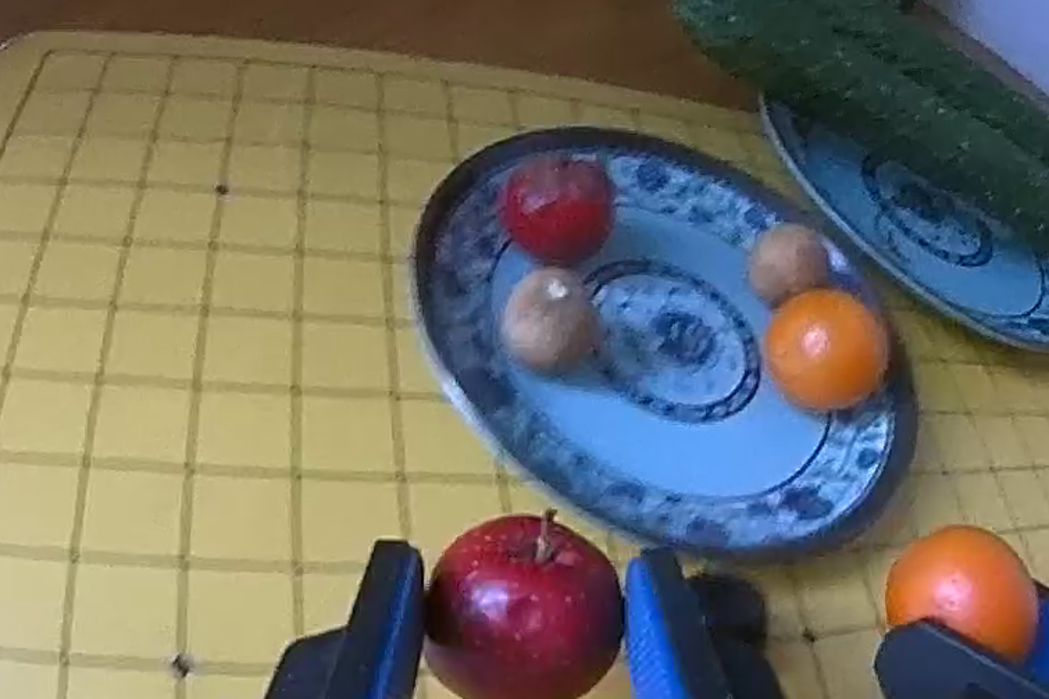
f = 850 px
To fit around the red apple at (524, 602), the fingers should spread 30 mm.
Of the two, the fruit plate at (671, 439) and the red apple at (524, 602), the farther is the fruit plate.
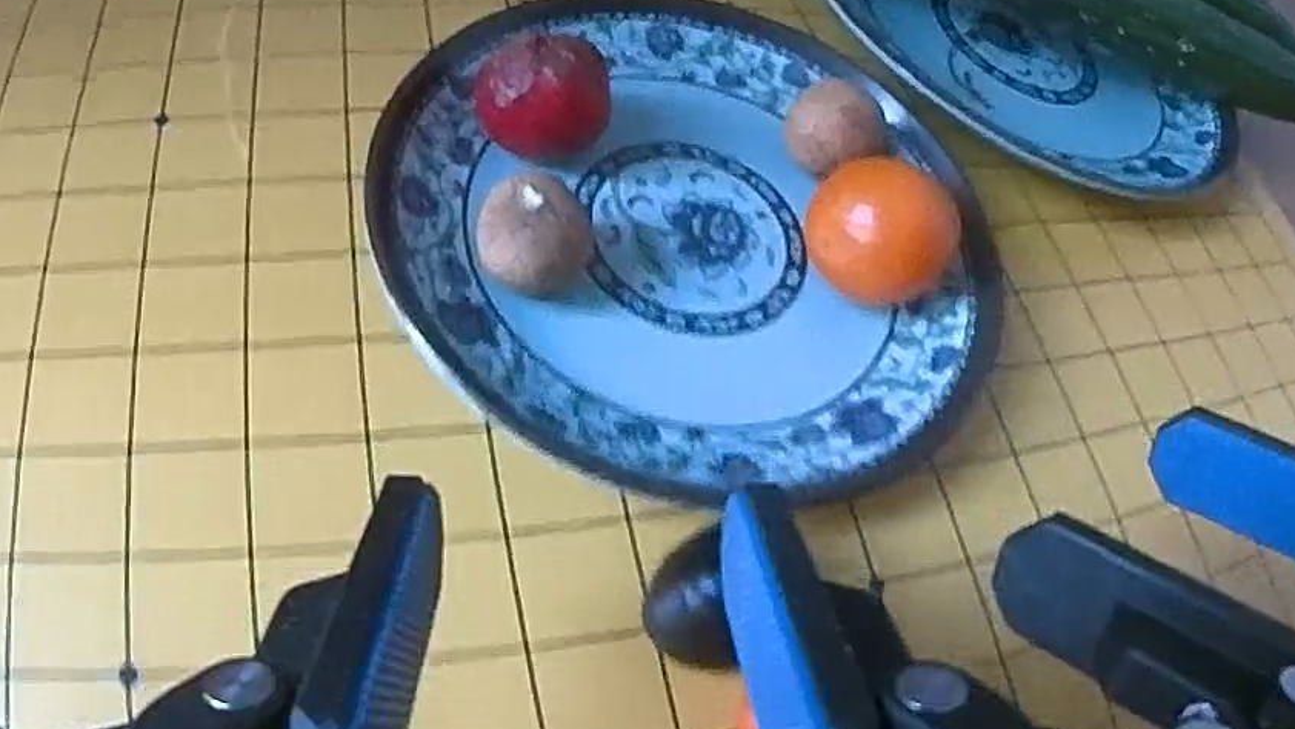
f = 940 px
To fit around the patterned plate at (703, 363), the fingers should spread 144 mm.
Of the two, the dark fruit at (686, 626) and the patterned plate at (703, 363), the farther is the patterned plate.
